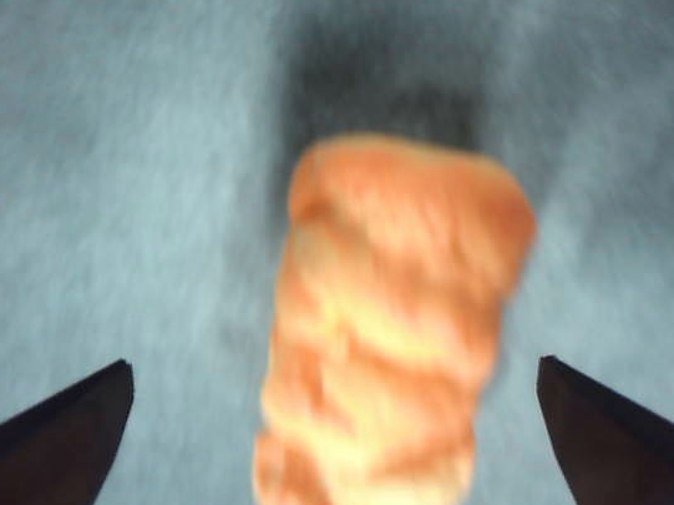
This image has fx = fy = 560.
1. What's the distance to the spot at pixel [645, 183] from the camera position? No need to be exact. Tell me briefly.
Its depth is about 147 mm.
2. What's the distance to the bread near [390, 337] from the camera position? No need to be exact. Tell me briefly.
Its depth is about 121 mm.
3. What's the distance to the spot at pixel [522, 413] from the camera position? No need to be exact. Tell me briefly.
Its depth is about 173 mm.
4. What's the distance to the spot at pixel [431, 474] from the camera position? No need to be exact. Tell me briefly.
Its depth is about 130 mm.
